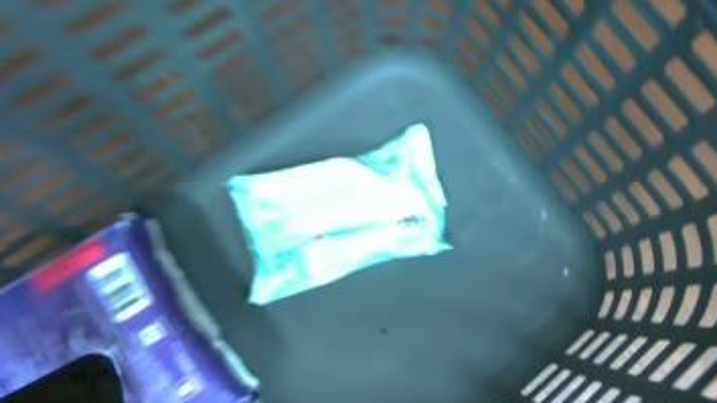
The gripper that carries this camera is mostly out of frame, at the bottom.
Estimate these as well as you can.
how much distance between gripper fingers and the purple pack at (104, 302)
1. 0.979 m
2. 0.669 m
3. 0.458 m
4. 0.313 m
4
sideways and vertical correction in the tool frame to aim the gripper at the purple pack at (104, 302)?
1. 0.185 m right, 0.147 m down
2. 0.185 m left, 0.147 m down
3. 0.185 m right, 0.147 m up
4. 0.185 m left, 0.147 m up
2
